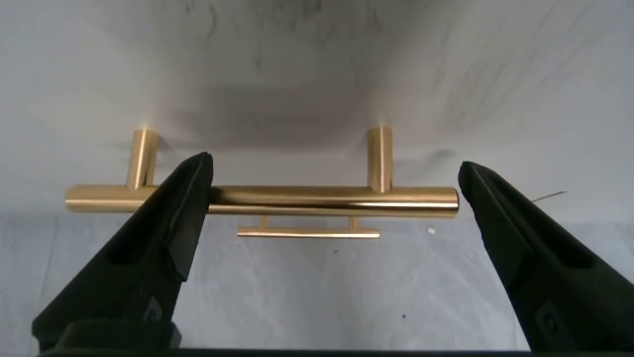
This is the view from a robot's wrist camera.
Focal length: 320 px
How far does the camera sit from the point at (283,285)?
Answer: around 54.3cm
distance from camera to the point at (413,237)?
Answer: around 55.0cm
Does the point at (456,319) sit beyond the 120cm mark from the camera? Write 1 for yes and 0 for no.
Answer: 0
